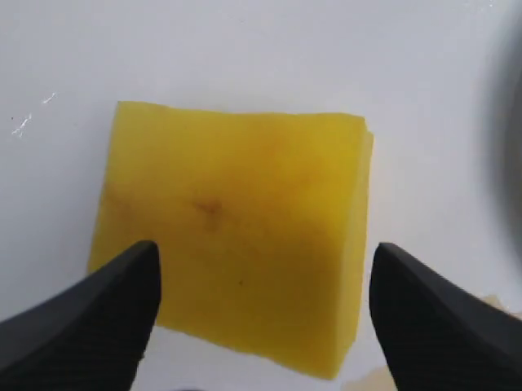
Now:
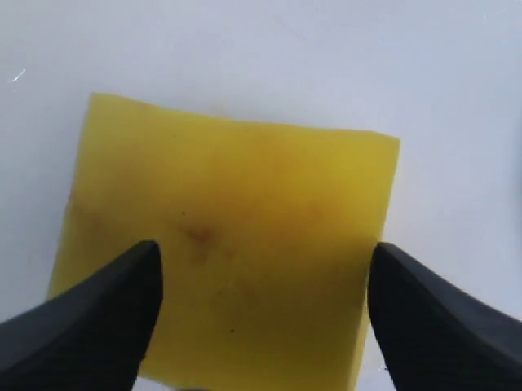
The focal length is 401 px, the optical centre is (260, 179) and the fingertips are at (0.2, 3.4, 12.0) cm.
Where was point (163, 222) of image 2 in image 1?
[180, 201]
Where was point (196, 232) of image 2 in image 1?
[207, 206]
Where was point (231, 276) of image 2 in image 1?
[236, 240]
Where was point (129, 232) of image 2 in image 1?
[152, 212]
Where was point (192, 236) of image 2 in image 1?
[204, 210]
